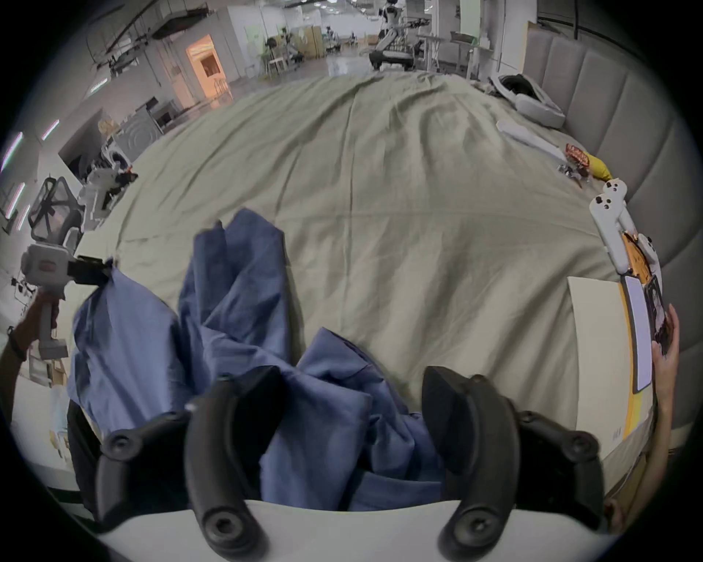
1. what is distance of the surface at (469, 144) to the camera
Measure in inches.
About 8.3 inches from the camera.
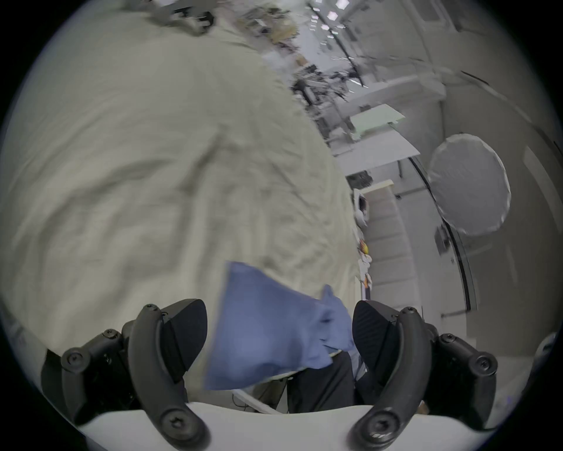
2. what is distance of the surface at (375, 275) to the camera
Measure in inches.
About 37.7 inches from the camera.
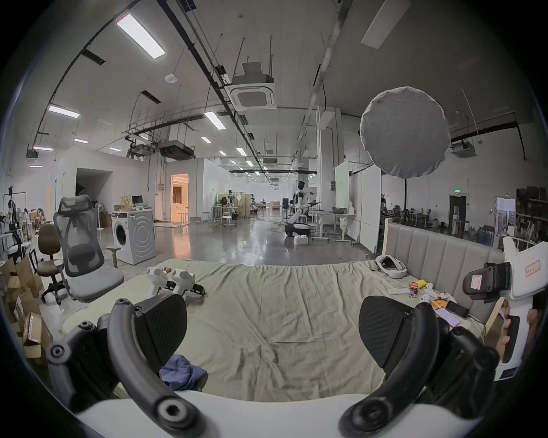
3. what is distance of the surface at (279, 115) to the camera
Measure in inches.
About 255.8 inches from the camera.
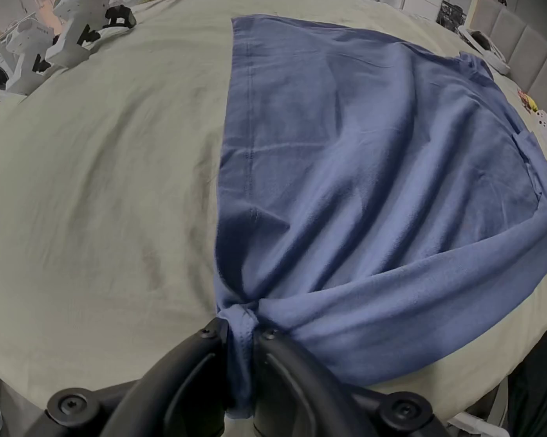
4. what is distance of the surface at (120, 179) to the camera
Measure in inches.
About 5.3 inches from the camera.
